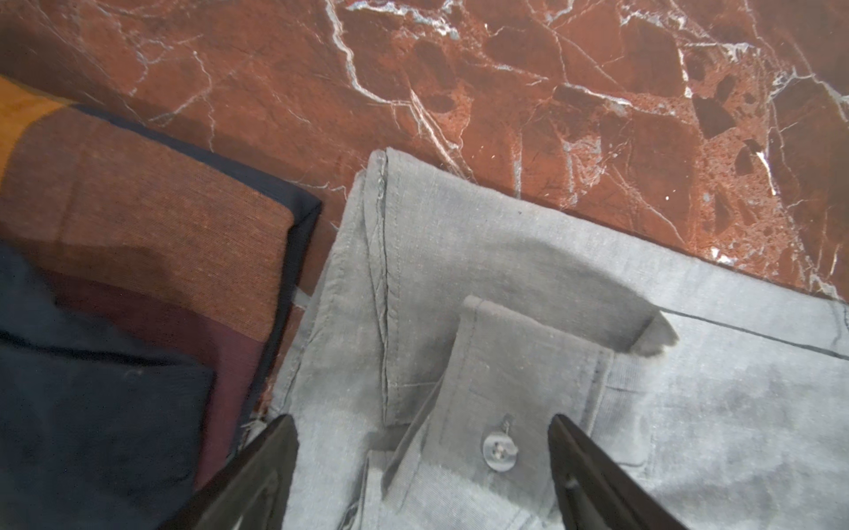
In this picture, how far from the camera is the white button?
9.8 cm
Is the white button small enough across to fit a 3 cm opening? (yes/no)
yes
